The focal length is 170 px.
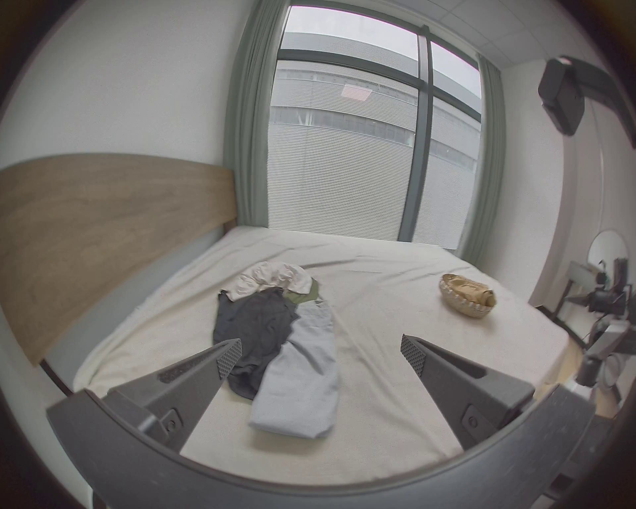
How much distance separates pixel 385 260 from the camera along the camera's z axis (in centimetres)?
101.4

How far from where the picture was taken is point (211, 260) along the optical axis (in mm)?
752

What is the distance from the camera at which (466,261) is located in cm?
158.2

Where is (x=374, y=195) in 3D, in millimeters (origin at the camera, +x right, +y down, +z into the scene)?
(527, -561, 1513)

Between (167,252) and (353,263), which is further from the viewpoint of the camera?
(353,263)

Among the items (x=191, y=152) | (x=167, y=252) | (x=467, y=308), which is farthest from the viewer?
(x=191, y=152)

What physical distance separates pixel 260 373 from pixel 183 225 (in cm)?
75.0

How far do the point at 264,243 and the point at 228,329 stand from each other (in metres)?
0.714

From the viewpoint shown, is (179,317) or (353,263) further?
(353,263)

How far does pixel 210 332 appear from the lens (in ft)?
1.268

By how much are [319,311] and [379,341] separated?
0.657 feet

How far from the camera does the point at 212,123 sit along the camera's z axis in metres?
0.876

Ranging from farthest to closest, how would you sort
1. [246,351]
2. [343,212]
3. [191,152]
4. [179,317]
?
[343,212], [191,152], [179,317], [246,351]

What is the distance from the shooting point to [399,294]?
2.224 feet

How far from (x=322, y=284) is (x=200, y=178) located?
86.9 cm

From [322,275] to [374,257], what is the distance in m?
0.440

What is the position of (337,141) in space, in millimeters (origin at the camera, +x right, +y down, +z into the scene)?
(173, -979, 1320)

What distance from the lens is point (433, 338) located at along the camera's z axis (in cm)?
44.7

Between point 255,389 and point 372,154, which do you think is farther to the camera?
point 372,154

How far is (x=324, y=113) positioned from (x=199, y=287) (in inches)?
62.00

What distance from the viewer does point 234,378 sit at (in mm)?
273

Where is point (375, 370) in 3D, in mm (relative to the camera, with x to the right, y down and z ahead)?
(139, 280, 355)

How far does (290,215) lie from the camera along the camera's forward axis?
1.497 metres
